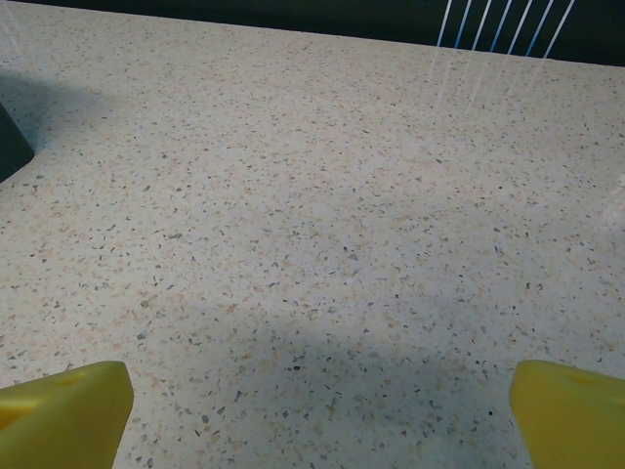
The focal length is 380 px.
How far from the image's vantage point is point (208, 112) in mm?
296

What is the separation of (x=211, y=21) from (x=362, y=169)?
290mm

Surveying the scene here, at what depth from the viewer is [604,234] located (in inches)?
9.04

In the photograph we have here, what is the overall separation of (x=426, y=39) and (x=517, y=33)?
89 mm

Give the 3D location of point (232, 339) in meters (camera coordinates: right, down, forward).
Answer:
(-0.038, 0.047, 0.180)

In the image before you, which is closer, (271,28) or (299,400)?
(299,400)

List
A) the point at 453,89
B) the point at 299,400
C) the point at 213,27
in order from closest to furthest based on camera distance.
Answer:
the point at 299,400, the point at 453,89, the point at 213,27

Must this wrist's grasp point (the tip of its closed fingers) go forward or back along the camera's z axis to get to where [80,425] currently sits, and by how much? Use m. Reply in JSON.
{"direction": "back", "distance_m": 0.017}

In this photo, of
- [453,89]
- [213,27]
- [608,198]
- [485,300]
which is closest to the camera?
[485,300]

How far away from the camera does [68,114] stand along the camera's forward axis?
0.289 meters

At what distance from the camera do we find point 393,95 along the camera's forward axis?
0.321 m

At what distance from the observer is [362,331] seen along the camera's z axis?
0.184 meters

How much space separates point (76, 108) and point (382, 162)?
239 mm

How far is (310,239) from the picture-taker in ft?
0.719

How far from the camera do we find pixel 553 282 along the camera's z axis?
0.206m

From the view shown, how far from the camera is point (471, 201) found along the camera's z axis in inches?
9.59

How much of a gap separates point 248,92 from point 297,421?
258mm

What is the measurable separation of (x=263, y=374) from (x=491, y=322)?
0.114 m

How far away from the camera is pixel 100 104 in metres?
0.299

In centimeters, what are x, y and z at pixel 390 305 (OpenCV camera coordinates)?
(3.9, 3.4, 19.4)

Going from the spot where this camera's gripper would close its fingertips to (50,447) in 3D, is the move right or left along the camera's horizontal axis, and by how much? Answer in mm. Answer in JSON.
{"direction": "left", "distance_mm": 49}

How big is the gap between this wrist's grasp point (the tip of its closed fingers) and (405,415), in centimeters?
8.7

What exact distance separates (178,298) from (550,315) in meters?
0.189

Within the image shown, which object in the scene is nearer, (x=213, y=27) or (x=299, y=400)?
(x=299, y=400)

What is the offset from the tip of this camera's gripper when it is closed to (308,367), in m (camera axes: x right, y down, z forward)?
(-0.004, 0.024, 0.079)

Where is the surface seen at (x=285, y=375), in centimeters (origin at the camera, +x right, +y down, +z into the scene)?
(-1.3, 6.1, 17.0)
